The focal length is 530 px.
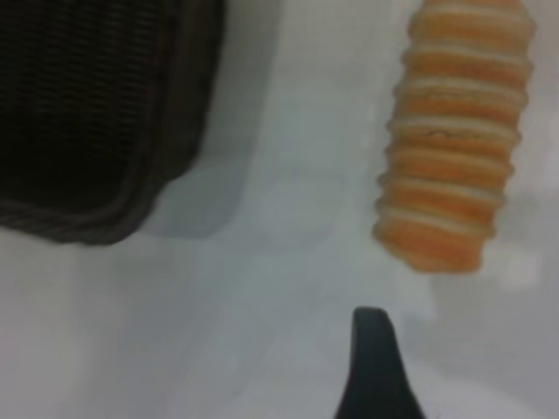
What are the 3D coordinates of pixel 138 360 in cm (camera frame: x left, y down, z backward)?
(8.7, 9.4, -34.3)

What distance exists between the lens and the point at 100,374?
0.35 m

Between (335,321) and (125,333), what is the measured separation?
0.14 m

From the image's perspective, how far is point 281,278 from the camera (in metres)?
0.32

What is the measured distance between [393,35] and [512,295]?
0.16 m

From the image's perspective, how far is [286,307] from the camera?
0.32 meters

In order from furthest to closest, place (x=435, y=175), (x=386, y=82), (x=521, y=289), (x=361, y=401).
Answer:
(x=386, y=82)
(x=521, y=289)
(x=435, y=175)
(x=361, y=401)

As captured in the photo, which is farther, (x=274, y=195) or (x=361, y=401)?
(x=274, y=195)

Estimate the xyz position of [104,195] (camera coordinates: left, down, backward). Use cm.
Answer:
(8.7, -1.0, -27.1)

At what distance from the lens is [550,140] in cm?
28.2

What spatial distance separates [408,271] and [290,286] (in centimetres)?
6.9

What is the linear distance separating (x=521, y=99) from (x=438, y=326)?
4.90 inches

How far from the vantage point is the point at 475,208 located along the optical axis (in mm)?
255

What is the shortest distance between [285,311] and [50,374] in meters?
0.17

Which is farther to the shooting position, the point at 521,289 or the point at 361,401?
the point at 521,289

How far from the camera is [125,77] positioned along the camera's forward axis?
355 mm

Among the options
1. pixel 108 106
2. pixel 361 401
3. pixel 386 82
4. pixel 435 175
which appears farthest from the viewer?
pixel 108 106

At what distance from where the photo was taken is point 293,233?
319 millimetres

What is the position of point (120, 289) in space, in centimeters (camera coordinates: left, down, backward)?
(10.1, 5.0, -35.1)

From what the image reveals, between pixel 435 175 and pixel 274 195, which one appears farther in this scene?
pixel 274 195

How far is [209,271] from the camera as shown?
1.095 ft

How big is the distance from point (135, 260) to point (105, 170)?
0.207ft

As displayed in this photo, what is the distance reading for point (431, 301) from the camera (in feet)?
0.96
